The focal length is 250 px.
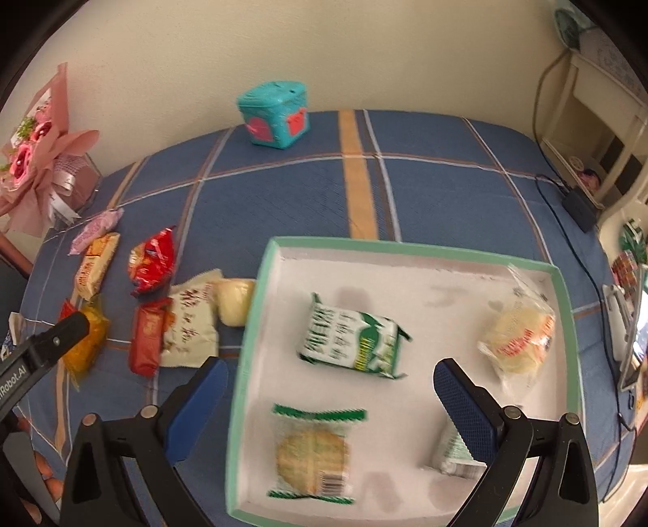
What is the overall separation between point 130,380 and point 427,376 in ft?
0.927

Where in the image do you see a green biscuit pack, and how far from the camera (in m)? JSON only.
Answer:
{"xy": [352, 341], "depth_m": 0.164}

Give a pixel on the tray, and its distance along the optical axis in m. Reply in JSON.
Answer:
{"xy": [259, 324], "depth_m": 0.185}

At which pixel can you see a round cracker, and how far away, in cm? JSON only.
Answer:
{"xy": [312, 450], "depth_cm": 13.7}

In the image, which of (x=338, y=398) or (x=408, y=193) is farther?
(x=408, y=193)

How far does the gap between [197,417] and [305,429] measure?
0.315 ft

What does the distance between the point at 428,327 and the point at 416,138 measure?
278mm

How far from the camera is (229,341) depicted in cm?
19.8

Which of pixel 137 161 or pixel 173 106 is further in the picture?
pixel 137 161

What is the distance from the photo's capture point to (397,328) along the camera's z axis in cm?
17.0

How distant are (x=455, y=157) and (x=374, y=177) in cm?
13.7

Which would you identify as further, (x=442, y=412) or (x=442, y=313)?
(x=442, y=313)

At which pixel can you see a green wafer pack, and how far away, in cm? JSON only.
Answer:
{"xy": [454, 450], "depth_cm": 12.6}

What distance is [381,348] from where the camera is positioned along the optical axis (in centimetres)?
16.0

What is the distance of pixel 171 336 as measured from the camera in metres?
0.185

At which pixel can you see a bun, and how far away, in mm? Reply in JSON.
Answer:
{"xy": [519, 337], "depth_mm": 132}

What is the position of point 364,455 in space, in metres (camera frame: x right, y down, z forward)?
(0.027, 0.125, 0.152)

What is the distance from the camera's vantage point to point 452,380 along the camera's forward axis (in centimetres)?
8.4

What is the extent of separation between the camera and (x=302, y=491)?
0.126 meters

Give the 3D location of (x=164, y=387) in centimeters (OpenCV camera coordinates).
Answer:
(-15.2, 9.4, 18.0)

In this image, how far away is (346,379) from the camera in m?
0.178

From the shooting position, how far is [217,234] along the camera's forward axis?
0.806 ft
